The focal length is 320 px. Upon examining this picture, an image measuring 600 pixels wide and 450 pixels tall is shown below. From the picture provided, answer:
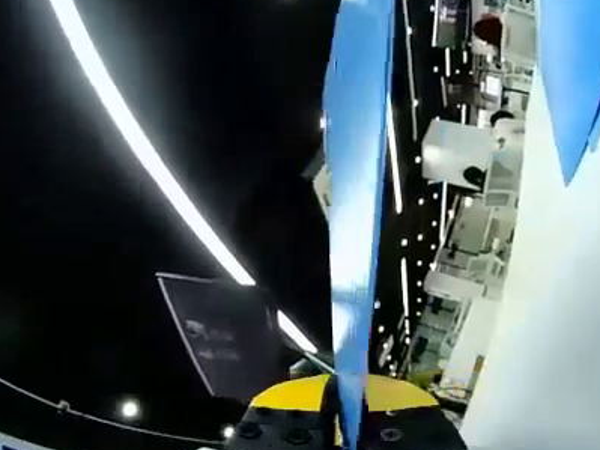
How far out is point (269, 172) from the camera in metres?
3.117

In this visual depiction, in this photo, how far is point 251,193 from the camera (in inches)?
118.06

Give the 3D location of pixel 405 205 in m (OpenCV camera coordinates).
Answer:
(1.863, -0.355, 5.440)

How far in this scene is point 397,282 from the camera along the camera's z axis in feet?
17.735

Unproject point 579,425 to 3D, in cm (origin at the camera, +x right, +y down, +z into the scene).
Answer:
(12.9, 9.6, 8.3)

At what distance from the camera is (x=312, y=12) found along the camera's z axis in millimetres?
2870

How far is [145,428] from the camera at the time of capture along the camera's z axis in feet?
7.696

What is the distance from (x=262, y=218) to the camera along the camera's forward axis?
319.1 cm

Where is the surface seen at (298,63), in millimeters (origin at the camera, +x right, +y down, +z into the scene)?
(-56, -1652, 2989)

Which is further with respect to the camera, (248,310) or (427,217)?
(427,217)

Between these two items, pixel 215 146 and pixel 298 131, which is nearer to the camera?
pixel 215 146

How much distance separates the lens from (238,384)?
1000 mm

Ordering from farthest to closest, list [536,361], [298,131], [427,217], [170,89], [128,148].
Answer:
1. [427,217]
2. [298,131]
3. [170,89]
4. [128,148]
5. [536,361]

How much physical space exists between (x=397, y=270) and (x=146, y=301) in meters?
4.248

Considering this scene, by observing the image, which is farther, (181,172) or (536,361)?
(181,172)

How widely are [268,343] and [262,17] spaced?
2738 millimetres

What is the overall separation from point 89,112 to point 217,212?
1418mm

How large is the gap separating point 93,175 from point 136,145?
521 millimetres

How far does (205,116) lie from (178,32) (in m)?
0.733

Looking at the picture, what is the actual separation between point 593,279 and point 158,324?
111.55 inches

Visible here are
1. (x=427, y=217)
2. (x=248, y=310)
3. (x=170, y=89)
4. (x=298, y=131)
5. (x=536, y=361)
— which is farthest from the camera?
(x=427, y=217)

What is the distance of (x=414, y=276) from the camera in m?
5.400

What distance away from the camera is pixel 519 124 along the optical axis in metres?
2.278
